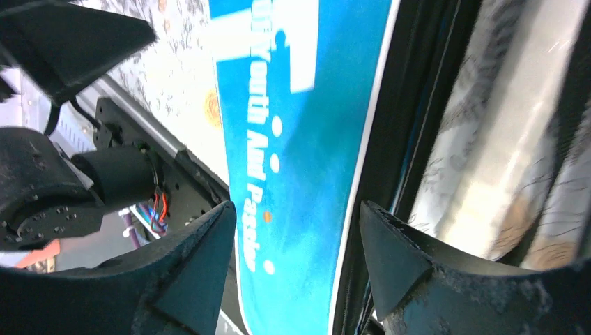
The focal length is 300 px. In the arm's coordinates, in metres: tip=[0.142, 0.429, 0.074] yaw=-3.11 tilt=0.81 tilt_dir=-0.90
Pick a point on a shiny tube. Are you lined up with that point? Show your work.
Shiny tube: at (501, 140)
Where the gripper would land if lowered straight down: (323, 192)
Error right in the image ≈ 0.082 m
Error up in the image ≈ 0.029 m
Image right, in the arm's axes = (cos(yaw), sin(yaw)) = (cos(-3.11), sin(-3.11)) = (-1.000, -0.032)
Image up, in the arm's axes = (-sin(yaw), cos(yaw)) = (0.032, -1.000)
Move = error right × image right + error up × image up = 0.082 × (-1.000, -0.032) + 0.029 × (0.032, -1.000) = (-0.081, -0.032) m
New position = tip + move = (0.142, 0.429) + (-0.081, -0.032) = (0.061, 0.397) m
Distance to move = √((-0.081)² + (-0.032)²) = 0.087 m
Lined up (within 0.02 m)? 0.087 ≥ 0.02, so no
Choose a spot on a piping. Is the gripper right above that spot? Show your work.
Piping: at (349, 208)
Where the gripper would land if lowered straight down: (323, 192)
Error right in the image ≈ 0.017 m
Error up in the image ≈ -0.006 m
Image right, in the arm's axes = (cos(yaw), sin(yaw)) = (cos(-3.11), sin(-3.11)) = (-1.000, -0.032)
Image up, in the arm's axes = (-sin(yaw), cos(yaw)) = (0.032, -1.000)
Move = error right × image right + error up × image up = 0.017 × (-1.000, -0.032) + (-0.006) × (0.032, -1.000) = (-0.017, 0.005) m
New position = tip + move = (0.142, 0.429) + (-0.017, 0.005) = (0.125, 0.434) m
Distance to move = √((-0.017)² + 0.005²) = 0.018 m
Lined up (within 0.02 m)? 0.018 < 0.02, so yes
